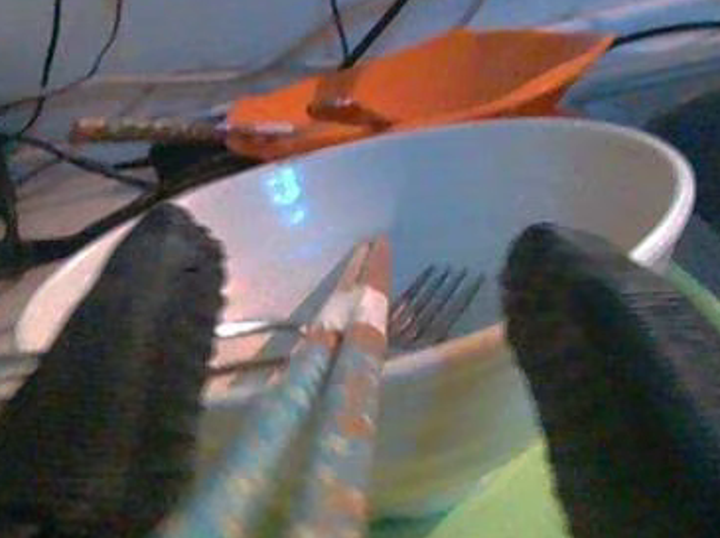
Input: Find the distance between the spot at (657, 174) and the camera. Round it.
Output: 19 centimetres
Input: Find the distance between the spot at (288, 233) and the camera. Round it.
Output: 26 centimetres
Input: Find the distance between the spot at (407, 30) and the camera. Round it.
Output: 57 centimetres
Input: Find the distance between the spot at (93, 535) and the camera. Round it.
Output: 6 centimetres
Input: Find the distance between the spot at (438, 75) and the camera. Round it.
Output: 47 centimetres
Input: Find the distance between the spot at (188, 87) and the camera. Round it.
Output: 59 centimetres
